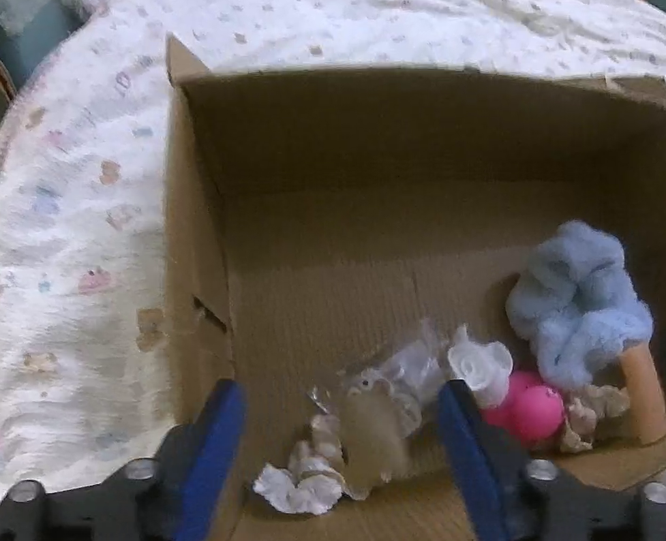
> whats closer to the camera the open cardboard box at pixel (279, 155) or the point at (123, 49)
That would be the open cardboard box at pixel (279, 155).
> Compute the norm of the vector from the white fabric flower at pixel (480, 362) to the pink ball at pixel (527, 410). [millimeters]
Somewhere around 51mm.
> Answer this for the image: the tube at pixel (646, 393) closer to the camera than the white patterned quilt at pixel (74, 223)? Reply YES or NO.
YES
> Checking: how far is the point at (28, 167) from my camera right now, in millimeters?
Estimated at 276mm.
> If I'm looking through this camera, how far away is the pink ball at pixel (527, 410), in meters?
It's 0.185m away.
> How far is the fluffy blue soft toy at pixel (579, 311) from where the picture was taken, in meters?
Approximately 0.204m.
